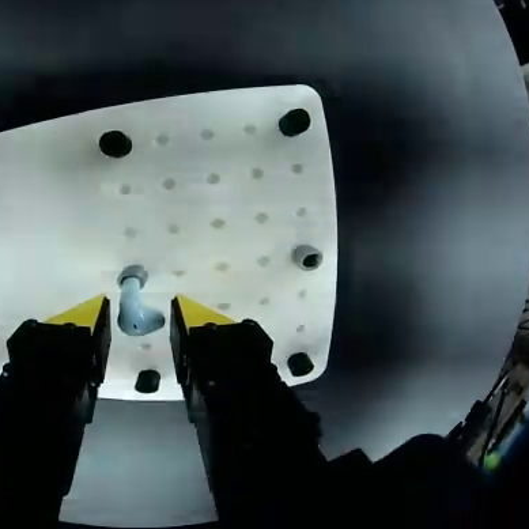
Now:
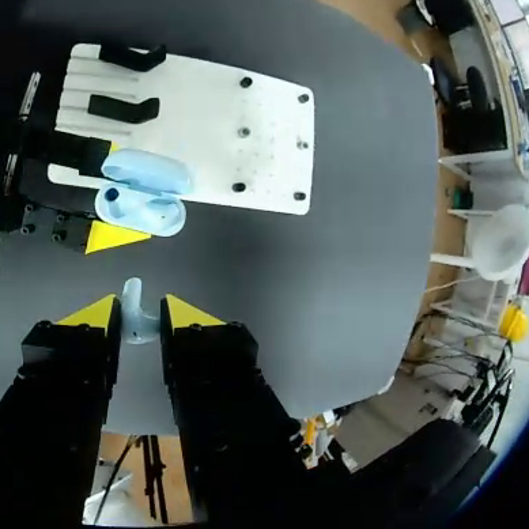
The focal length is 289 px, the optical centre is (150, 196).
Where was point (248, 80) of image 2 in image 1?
[117, 138]
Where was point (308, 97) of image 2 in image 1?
[306, 113]
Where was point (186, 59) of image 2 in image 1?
out of view
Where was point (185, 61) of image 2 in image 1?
out of view
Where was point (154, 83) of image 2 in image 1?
out of view
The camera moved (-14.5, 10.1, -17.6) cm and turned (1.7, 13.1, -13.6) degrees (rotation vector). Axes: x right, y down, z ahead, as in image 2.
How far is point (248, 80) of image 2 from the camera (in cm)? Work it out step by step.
In image 1: (117, 138)
Lens distortion: too large to triangulate
Estimated depth ≈ 29.1 cm
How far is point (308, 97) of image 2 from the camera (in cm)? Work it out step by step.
In image 1: (306, 113)
Lens distortion: too large to triangulate
Estimated depth ≈ 29.8 cm
